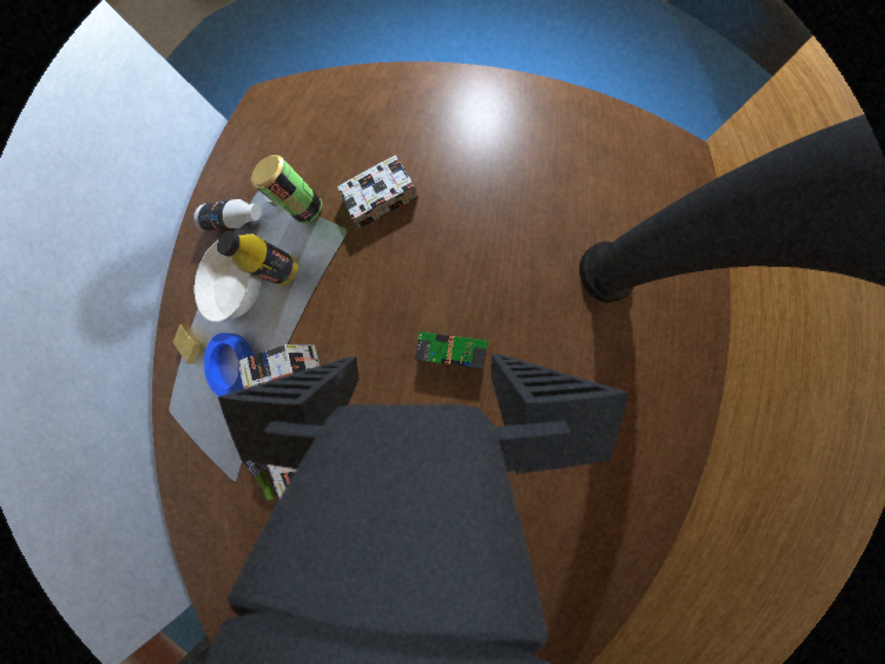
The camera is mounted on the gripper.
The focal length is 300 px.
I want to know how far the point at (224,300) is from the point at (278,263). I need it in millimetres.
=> around 173 millimeters
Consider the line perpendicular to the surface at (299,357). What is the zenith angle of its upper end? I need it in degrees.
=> around 90 deg
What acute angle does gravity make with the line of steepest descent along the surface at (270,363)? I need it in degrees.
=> around 90 deg
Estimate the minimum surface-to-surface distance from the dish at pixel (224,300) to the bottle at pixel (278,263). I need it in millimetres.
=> around 12 millimeters
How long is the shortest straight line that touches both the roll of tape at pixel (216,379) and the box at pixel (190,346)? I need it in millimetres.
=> around 38 millimeters
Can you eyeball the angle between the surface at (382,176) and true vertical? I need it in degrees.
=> around 90 deg
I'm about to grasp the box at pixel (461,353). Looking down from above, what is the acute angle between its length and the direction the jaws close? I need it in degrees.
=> around 9 deg
